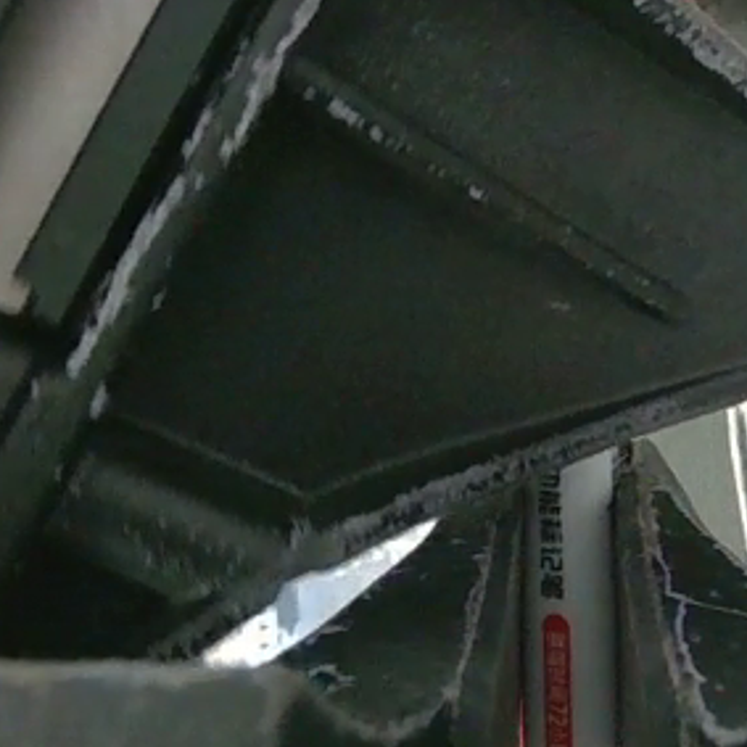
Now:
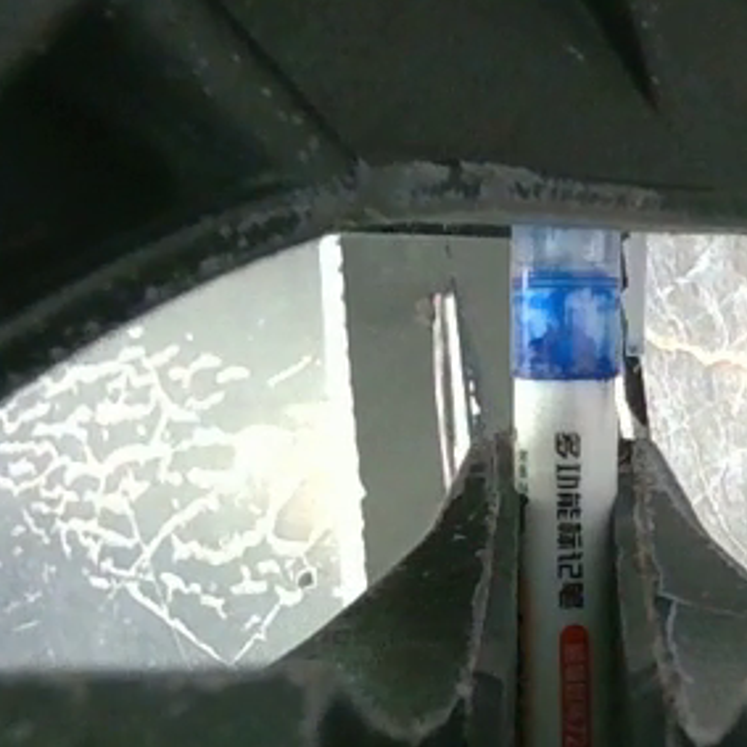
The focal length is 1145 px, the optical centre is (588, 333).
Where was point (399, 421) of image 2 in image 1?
[696, 473]
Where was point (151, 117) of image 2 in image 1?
moved
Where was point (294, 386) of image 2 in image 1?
hidden
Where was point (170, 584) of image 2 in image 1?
hidden
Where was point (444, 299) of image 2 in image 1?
hidden
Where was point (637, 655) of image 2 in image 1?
on the gripper
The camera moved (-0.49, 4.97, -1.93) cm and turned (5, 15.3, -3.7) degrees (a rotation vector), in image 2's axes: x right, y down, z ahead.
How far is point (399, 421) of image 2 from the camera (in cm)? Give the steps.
Same point in image 1: (696, 473)
Lens distortion: small
Without the rotation = (696, 473) rotated by (-5, -15.3, 3.7) degrees = (374, 575)
Disparity in y = 575 - 421 = 154 px
Pixels from centre = 575 - 333 = 242 px
Depth = (focal length * move down - pixels from centre * move ahead) / disparity = (1145 * 4.97 - 242 * (-1.93)) / 154 = (5690.65 - (-467.06)) / 154 = 6157.71 / 154 = 40.0 cm
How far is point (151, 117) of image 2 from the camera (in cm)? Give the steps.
Same point in image 1: it moved, so can't triangulate
Estimated depth: about 6.6 cm
